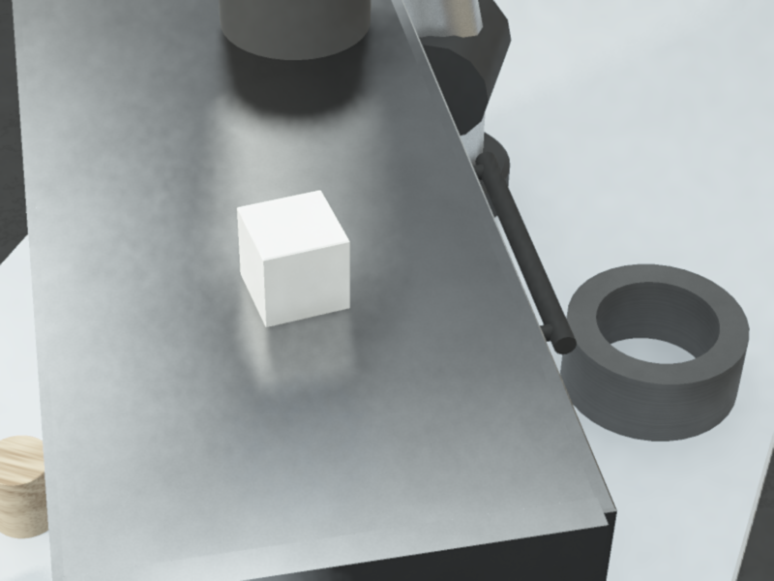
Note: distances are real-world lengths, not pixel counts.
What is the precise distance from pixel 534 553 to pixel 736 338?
45.9cm

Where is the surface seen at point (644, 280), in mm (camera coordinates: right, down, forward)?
(163, -6, 1038)

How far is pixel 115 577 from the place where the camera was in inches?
21.62

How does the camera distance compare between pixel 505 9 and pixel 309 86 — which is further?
pixel 505 9

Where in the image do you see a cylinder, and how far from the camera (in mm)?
(22,487), 903 mm

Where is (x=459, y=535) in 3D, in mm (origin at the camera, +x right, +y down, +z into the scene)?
(25, 84, 566)

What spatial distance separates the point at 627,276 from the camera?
104.1 centimetres

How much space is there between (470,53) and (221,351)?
47.7 cm

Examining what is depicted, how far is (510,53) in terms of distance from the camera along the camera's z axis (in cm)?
132.9

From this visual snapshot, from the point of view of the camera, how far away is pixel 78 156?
733mm

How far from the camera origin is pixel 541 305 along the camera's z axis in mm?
768

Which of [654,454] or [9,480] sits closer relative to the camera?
[9,480]

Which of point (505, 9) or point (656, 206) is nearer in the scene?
point (656, 206)

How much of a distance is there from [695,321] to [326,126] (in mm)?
376

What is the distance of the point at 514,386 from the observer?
0.623 m

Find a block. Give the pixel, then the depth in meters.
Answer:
[294, 258], 0.629 meters

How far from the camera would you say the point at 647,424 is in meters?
0.988

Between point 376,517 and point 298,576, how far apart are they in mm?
36

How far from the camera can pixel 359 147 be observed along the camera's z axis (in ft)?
2.431
